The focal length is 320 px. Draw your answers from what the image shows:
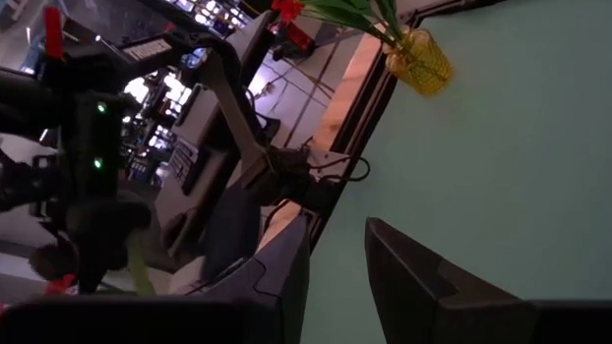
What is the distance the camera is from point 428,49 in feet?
1.44

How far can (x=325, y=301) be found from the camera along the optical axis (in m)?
0.46

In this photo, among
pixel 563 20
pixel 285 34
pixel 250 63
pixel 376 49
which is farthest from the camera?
pixel 285 34

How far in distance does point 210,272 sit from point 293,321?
1.37 m

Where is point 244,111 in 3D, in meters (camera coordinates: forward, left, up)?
(0.520, 0.099, 0.098)

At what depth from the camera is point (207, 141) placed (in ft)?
3.32

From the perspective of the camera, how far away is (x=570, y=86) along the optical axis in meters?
0.33

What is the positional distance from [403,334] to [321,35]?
346.9 cm

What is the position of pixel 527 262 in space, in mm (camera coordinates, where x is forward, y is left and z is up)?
(292, -206, -84)

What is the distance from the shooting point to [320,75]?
9.445ft

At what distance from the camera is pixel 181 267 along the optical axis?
142.5cm

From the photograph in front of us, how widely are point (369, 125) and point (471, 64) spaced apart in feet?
0.58

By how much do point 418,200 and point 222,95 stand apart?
357mm

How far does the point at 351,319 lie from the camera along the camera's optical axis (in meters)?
0.41

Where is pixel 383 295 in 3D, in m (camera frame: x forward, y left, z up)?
(0.086, -0.021, -0.034)

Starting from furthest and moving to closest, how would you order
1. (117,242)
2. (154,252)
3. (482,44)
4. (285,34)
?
(285,34), (154,252), (482,44), (117,242)

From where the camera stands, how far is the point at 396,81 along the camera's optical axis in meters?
0.56

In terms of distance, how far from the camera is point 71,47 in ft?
1.13

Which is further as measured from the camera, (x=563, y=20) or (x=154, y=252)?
(x=154, y=252)

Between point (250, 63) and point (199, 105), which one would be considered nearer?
point (250, 63)

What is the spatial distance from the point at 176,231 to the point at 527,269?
0.89 metres

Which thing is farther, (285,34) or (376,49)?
(285,34)

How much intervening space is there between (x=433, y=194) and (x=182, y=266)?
1301 millimetres
